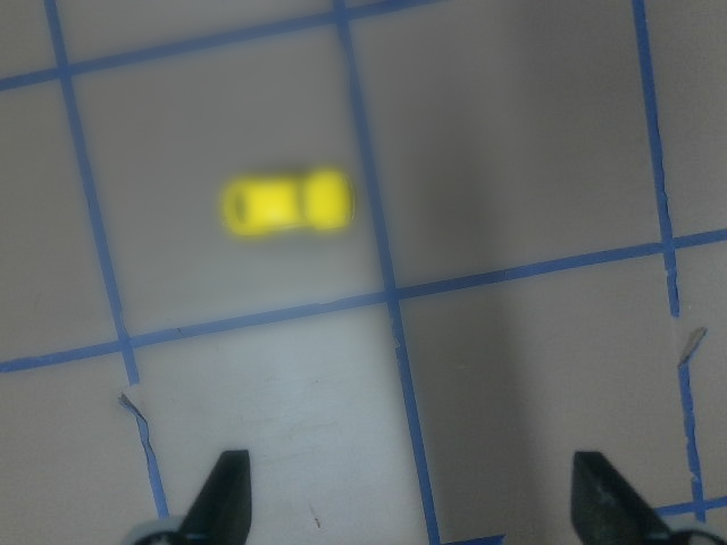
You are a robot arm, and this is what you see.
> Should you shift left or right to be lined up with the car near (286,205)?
left
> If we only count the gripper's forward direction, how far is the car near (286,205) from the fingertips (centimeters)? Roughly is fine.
27
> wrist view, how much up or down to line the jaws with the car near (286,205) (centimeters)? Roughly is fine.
9 up
